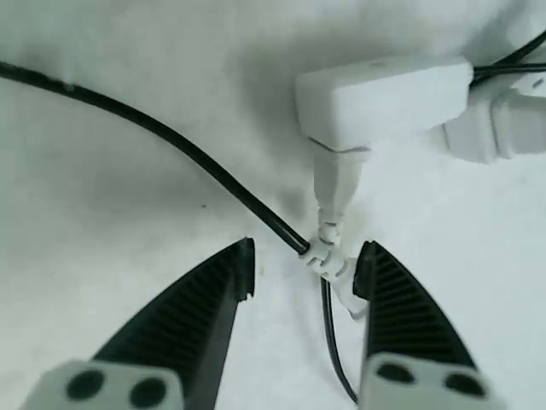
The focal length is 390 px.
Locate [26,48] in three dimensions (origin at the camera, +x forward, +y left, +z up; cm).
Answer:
(10.3, 6.5, 4.0)

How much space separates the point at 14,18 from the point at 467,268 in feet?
0.713

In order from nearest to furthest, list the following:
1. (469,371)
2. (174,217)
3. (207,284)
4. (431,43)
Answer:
(469,371), (207,284), (174,217), (431,43)

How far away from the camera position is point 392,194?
17.0 cm

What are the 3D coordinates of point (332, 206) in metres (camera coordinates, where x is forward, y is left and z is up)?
(0.131, -0.022, -0.002)

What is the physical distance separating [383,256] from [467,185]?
95 mm

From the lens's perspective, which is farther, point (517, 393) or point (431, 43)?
point (517, 393)

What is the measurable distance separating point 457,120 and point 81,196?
138 mm

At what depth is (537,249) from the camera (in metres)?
0.228

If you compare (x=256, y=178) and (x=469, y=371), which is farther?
(x=256, y=178)

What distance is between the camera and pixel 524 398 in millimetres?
271

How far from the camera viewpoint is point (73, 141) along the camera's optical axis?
0.114 metres

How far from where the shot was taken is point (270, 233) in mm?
150

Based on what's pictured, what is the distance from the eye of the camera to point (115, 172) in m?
0.121

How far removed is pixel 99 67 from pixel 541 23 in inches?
7.58

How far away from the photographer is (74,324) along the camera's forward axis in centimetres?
12.8

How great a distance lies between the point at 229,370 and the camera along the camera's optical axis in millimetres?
159
